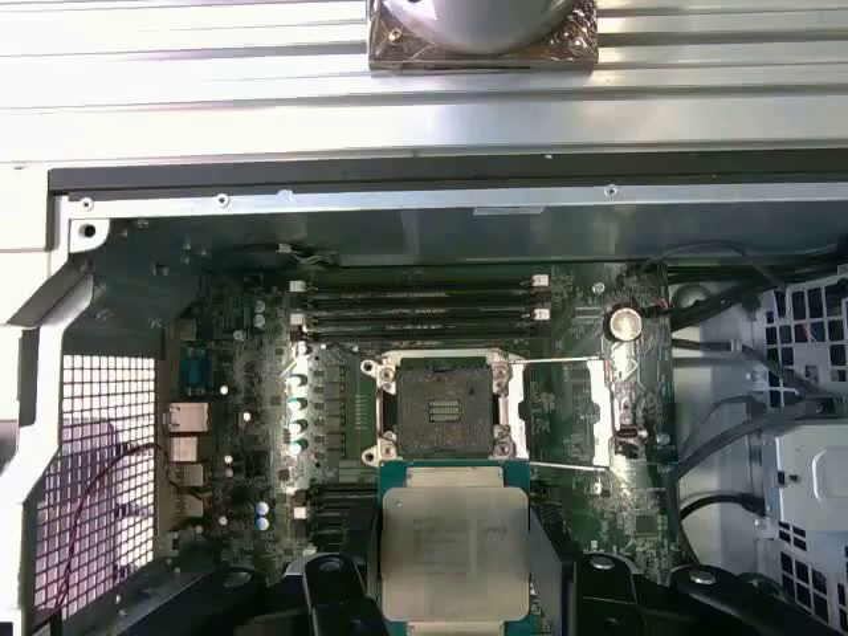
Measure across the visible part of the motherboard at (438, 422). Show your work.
Physical span ≈ 28.2 cm
Edge pixels: (208, 422), (671, 422)
Span in the image = 671 − 208 = 463 px
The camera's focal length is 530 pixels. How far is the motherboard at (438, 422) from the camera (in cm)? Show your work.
Depth = focal length × physical span / span in the image = 530 × 28.2 / 463 = 32.3 cm
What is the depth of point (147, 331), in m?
0.27
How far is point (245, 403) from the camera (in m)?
0.33
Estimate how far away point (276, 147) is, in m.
0.36
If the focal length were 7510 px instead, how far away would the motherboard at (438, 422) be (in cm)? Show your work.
Depth = focal length × physical span / span in the image = 7510 × 28.2 / 463 = 457.4 cm
